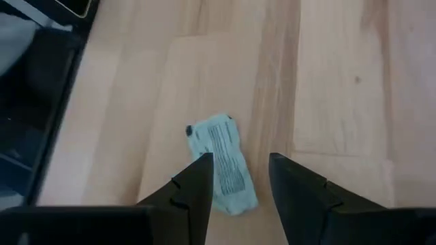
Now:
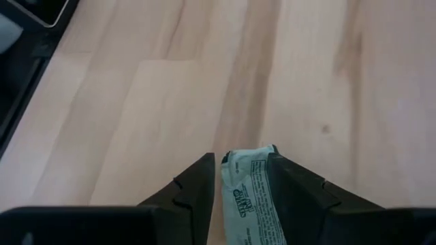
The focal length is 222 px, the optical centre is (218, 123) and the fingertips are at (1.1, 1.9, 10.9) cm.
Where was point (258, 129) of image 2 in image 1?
[293, 90]
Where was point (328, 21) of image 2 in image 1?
out of view
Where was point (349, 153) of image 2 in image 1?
[383, 100]
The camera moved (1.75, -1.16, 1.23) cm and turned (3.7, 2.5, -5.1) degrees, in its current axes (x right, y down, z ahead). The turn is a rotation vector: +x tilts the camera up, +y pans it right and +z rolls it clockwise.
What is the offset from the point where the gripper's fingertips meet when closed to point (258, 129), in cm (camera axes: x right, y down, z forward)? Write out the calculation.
Match in image 1: (293, 90)
Lens distortion: small
Without the rotation = (293, 90) rotated by (-3.7, -2.5, 5.1) degrees = (284, 111)
Disparity in x = 284 - 258 = 26 px
Pixels from centre = 284 - 218 = 66 px
Depth = (focal length * move right - pixels from centre * move ahead) / disparity = (222 * 1.75 - 66 * 1.23) / 26 = (388.5 - 81.18) / 26 = 307.32 / 26 = 11.8 cm
Right of the camera = (x - centre x) * depth / focal length = (258 - 218) * 11.8 / 222 = 2.1 cm
Down from the camera = (y - centre y) * depth / focal length = (129 - 123) * 11.8 / 222 = 0.3 cm
Offset = (right, down, depth) - fingertips = (2.1, 0.3, 11.8) - (1.1, 1.9, 10.9) = (1.0, -1.6, 0.9) cm
Would the fingertips close on that exact spot? maybe
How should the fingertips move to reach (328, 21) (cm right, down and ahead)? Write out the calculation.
Match in image 1: out of view, so can't triangulate
Estimated depth ≈ 12.9 cm
Right of the camera = (x - centre x) * depth / focal length = (328 - 218) * 12.9 / 222 = 6.4 cm
Down from the camera = (y - centre y) * depth / focal length = (21 - 123) * 12.9 / 222 = -5.9 cm
Offset = (right, down, depth) - fingertips = (6.4, -5.9, 12.9) - (1.1, 1.9, 10.9) = (5.3, -7.8, 2.0) cm
Would the fingertips close on that exact spot? no
